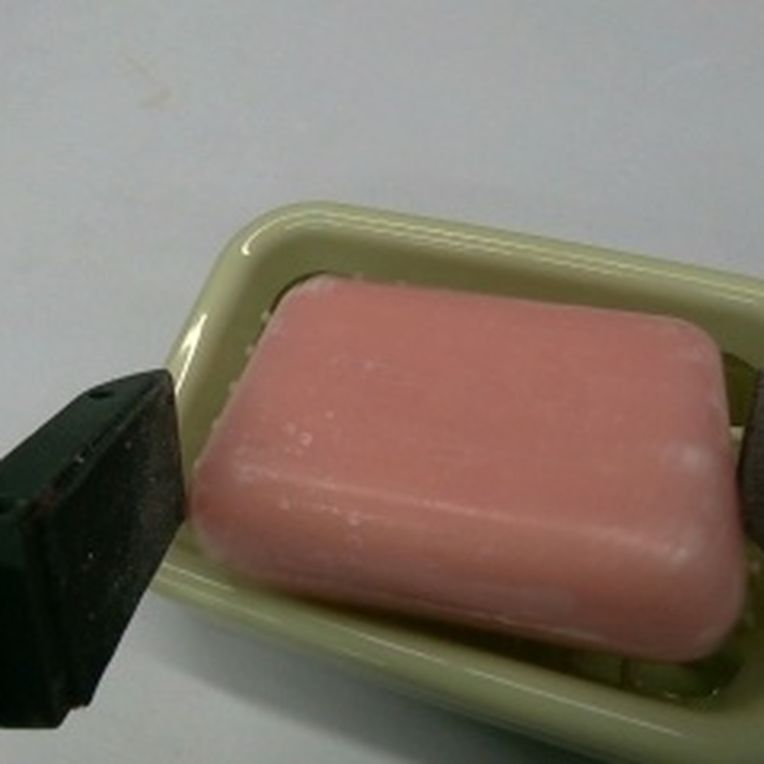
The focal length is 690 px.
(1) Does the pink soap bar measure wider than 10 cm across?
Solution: No
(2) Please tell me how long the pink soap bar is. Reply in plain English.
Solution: Around 7.3 cm long.
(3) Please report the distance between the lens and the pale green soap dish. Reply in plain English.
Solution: 9.8 cm from the camera.
